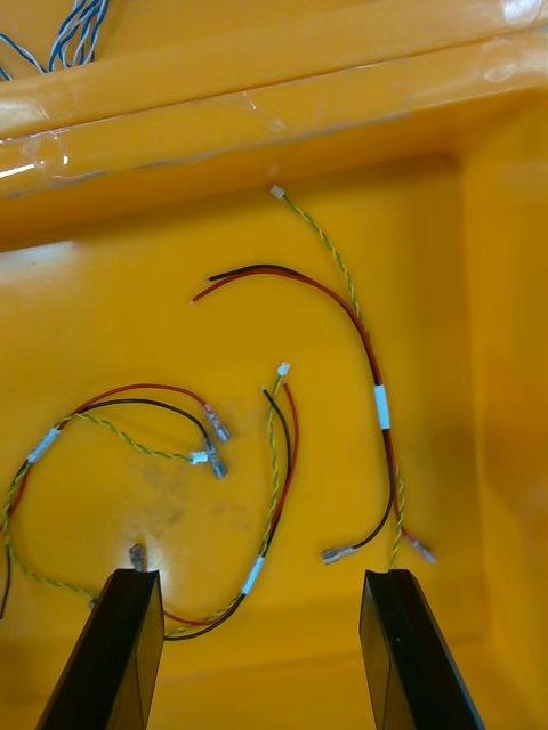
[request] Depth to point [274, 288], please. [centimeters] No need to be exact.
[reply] approximately 21 centimeters
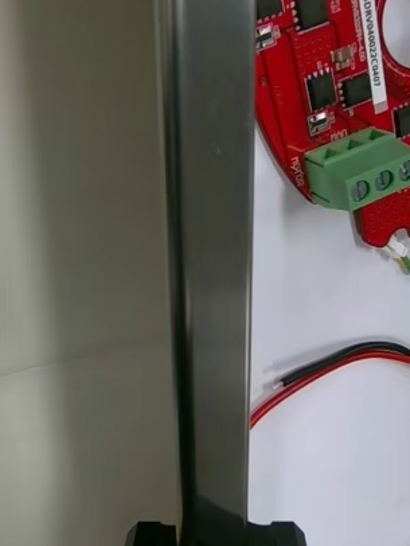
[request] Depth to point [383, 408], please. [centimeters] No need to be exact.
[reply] approximately 17 centimeters
